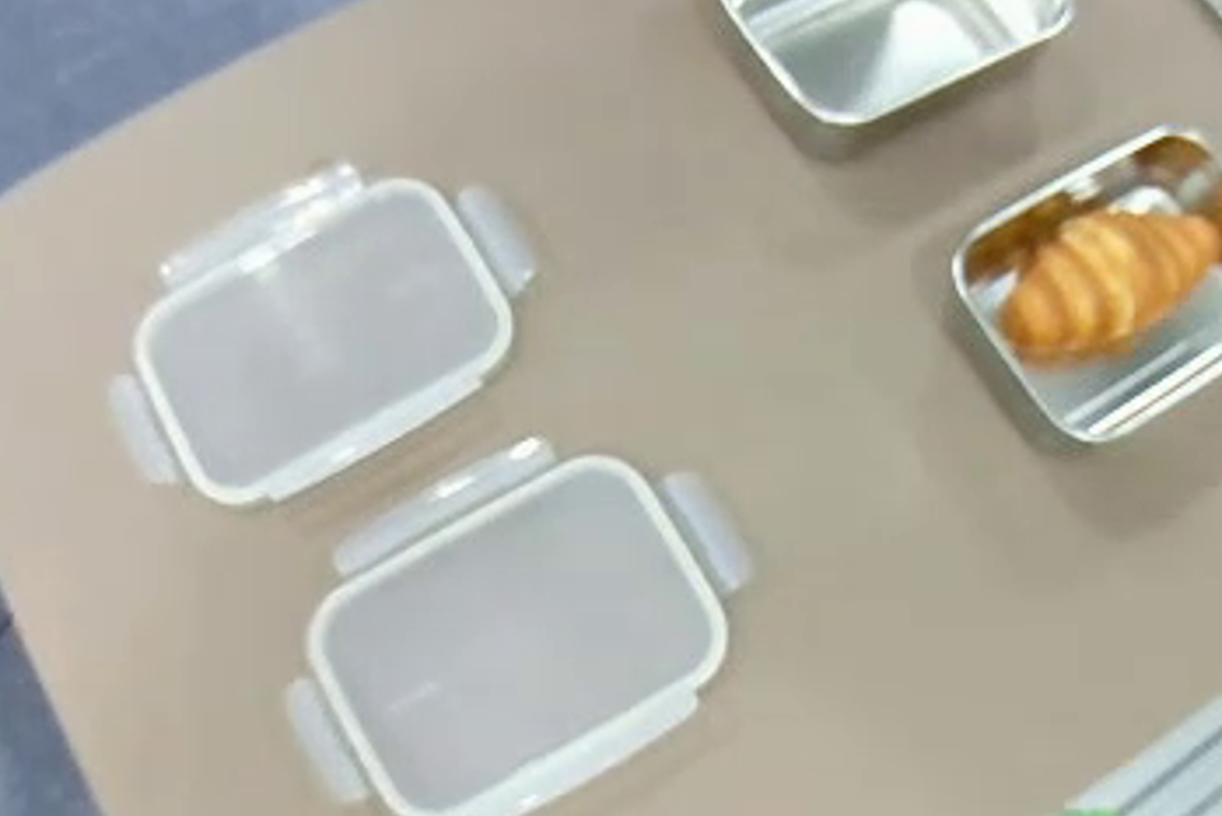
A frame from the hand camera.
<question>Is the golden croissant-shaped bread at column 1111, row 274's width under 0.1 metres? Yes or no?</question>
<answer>yes</answer>
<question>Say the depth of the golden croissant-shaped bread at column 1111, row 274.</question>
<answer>I'd say 0.632 metres.</answer>
